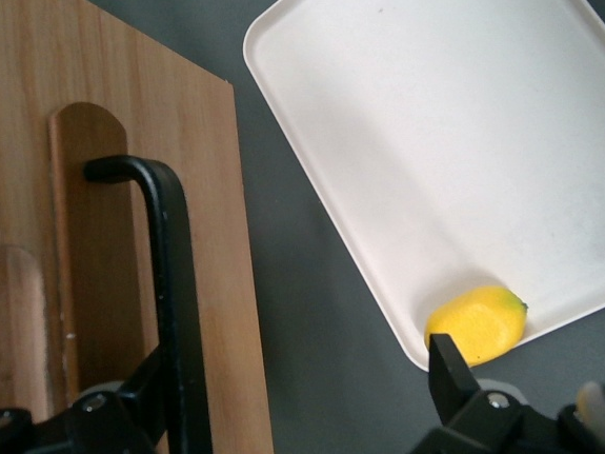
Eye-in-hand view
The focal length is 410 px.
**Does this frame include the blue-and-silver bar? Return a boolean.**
False

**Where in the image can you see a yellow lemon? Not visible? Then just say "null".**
(476, 324)

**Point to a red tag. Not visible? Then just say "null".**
null

